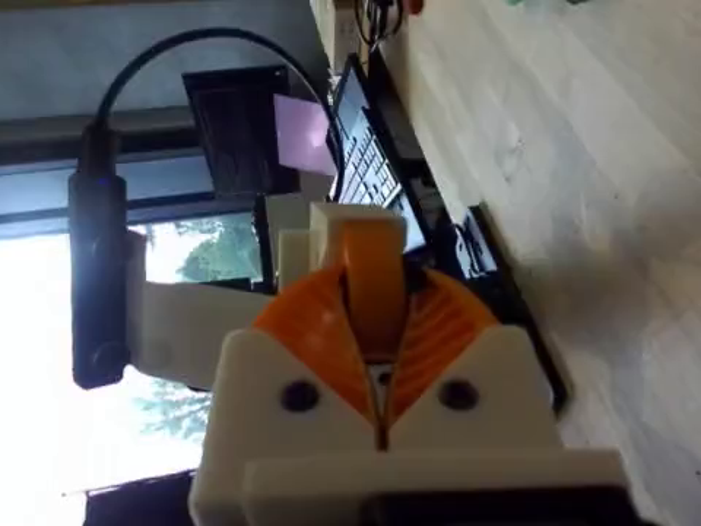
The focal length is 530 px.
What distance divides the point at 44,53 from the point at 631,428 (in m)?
3.650

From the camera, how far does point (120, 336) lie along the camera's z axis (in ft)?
1.049

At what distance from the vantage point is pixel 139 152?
3.442m

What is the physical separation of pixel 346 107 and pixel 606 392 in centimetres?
64.5

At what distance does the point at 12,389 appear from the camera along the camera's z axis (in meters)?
2.704

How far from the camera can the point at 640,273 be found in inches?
11.31

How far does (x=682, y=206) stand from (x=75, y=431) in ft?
9.445

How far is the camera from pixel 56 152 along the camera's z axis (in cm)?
344.6

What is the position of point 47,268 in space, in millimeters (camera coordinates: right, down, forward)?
(-1780, 30, 3199)

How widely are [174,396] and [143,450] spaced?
291 millimetres

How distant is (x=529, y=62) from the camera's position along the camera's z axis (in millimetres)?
375

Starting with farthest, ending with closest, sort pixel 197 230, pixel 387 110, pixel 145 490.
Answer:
pixel 197 230, pixel 145 490, pixel 387 110

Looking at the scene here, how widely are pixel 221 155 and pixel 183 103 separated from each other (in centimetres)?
123.3

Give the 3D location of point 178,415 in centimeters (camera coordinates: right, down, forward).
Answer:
(-84.8, 75.7, 268.4)

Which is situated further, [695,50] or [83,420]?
[83,420]

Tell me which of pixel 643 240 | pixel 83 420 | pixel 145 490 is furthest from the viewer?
pixel 83 420

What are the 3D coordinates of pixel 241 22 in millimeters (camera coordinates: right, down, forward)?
(-659, -1461, 3243)

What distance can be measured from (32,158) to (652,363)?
12.813ft

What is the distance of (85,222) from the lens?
298 millimetres

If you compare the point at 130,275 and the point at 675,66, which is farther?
the point at 130,275

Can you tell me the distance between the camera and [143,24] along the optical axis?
310.4cm

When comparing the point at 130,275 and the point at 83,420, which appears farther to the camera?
the point at 83,420

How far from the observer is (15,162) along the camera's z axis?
11.299 ft
